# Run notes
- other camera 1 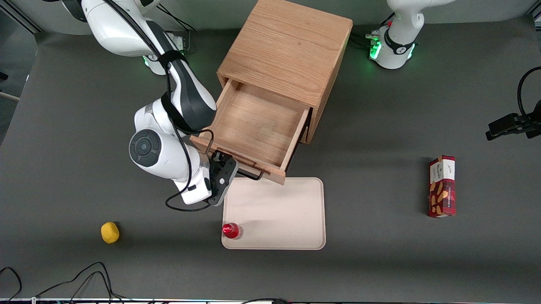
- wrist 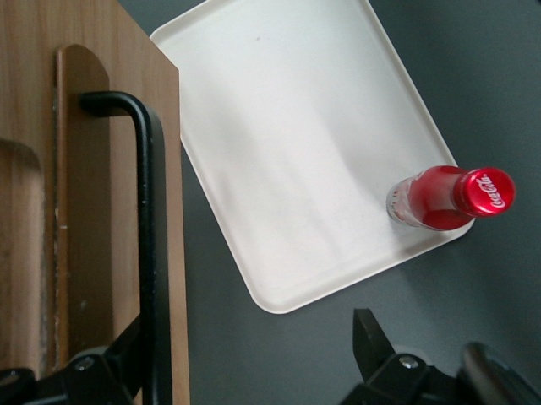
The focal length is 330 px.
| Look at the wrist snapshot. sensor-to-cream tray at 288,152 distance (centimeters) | 38.7 |
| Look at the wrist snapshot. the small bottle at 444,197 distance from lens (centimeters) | 21.6 |
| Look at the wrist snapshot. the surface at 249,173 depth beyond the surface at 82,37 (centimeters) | 24.9 |
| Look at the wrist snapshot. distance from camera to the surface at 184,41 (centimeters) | 40.9 |
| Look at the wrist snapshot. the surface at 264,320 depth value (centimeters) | 38.9 |
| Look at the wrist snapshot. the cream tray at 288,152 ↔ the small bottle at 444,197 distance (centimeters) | 20.4 |
